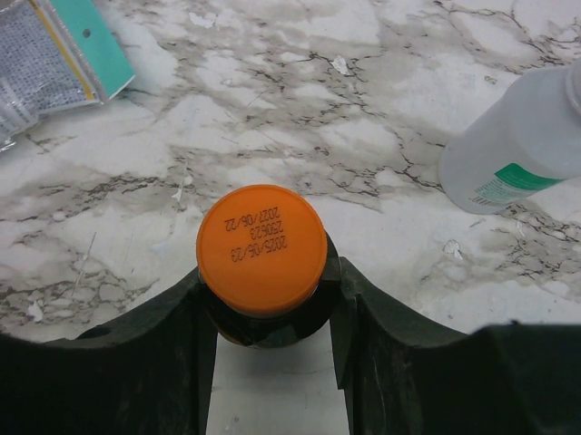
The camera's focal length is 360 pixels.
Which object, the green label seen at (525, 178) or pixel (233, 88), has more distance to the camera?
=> pixel (233, 88)
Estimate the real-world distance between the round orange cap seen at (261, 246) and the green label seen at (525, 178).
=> 12.0 cm
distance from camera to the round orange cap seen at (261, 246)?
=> 8.5 cm
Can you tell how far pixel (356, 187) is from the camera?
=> 19.1 cm
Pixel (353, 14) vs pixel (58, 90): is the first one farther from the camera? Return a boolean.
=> true
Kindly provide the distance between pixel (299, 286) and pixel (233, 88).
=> 15.2 cm
